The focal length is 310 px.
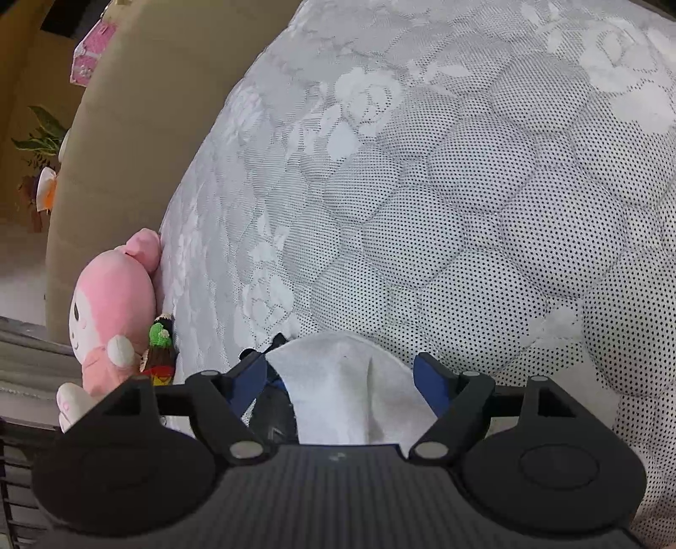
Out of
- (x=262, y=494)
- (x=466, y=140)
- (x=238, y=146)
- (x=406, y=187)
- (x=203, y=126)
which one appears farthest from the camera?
(x=203, y=126)

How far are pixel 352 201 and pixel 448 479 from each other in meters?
0.229

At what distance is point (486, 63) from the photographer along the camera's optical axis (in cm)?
17.7

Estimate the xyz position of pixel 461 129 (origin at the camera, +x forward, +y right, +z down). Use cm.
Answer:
(19.0, 8.6, -10.9)

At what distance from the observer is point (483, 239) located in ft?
0.568

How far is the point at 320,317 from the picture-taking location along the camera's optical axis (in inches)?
9.98

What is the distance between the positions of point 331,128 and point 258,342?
0.229 m

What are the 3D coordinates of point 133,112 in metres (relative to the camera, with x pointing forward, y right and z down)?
(0.519, -0.460, -0.387)

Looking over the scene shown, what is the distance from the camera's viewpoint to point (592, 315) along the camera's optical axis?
0.121 m

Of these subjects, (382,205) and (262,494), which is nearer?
(262,494)

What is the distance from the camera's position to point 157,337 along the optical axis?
18.42 inches

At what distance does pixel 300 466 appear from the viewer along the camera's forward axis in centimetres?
5.3

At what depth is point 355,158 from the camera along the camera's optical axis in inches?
10.16

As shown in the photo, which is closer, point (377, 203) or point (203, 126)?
point (377, 203)

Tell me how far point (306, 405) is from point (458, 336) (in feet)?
0.365

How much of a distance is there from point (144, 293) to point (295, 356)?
47.1 cm

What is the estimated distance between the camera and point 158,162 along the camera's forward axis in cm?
63.1

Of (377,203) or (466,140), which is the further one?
(377,203)

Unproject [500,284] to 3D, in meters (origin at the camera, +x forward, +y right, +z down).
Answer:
(0.161, 0.091, -0.001)

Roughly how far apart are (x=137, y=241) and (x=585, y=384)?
742 millimetres

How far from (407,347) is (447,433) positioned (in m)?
0.130

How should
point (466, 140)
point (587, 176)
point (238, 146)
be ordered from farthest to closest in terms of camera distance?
1. point (238, 146)
2. point (466, 140)
3. point (587, 176)

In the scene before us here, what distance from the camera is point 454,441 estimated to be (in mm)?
60
